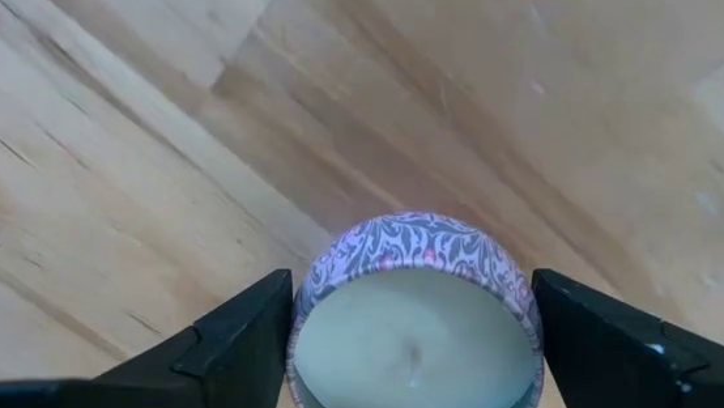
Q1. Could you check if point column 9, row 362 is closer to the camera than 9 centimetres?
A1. no

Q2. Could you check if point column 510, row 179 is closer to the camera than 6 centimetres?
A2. no

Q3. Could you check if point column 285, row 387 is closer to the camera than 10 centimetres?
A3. no

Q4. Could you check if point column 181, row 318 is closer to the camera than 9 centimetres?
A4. no

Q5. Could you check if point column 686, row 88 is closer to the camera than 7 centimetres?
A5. no

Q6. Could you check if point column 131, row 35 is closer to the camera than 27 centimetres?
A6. yes

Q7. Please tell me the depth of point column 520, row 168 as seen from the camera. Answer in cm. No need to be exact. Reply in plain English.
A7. The camera is 11 centimetres from point column 520, row 168.

